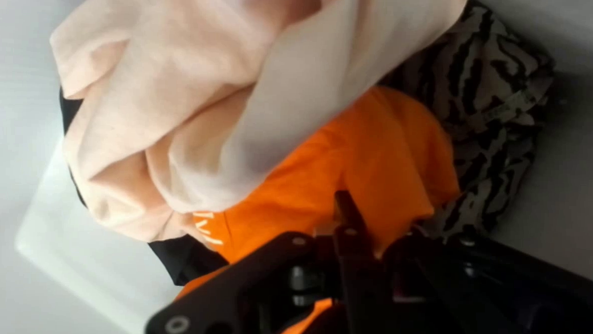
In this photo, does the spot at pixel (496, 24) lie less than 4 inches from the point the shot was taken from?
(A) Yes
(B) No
(B)

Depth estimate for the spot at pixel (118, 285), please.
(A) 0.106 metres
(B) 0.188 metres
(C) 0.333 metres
(C)

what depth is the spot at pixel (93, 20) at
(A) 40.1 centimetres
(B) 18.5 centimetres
(B)

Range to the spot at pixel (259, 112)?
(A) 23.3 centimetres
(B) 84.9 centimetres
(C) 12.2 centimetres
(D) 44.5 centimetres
(C)

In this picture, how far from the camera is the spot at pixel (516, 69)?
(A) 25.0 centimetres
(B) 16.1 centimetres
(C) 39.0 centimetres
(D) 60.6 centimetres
(B)

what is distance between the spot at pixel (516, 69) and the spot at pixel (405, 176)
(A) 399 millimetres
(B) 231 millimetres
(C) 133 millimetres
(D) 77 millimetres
(D)

